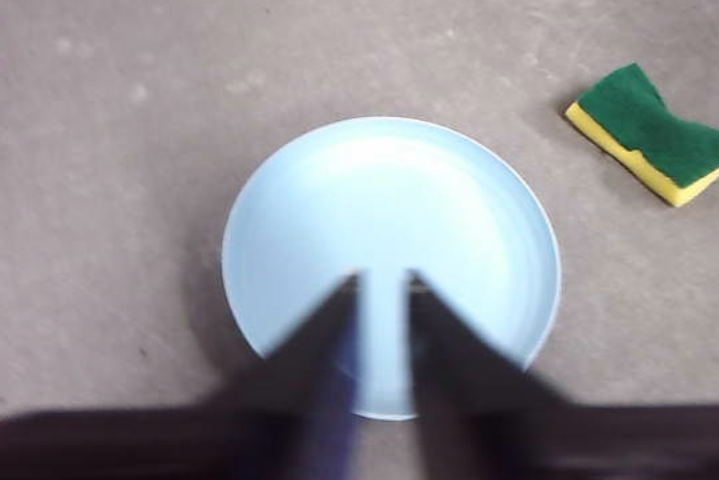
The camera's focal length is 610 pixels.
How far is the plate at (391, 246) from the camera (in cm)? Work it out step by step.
True span ≈ 20.0 cm
Edges: (240, 329), (535, 196)
Apparent span = sqrt((535 - 240)^2 + (329 - 196)^2) = 324 px
Distance from the camera = focal length * true span / apparent span = 610 * 20.0 / 324 = 37.7 cm
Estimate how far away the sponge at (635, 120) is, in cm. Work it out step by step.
True span ≈ 10.4 cm
Edges: (590, 86), (715, 180)
Apparent span = sqrt((715 - 590)^2 + (180 - 86)^2) = 156 px
Distance from the camera = focal length * true span / apparent span = 610 * 10.4 / 156 = 40.7 cm
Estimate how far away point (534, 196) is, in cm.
39.3
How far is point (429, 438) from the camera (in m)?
0.10
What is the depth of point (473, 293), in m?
0.37
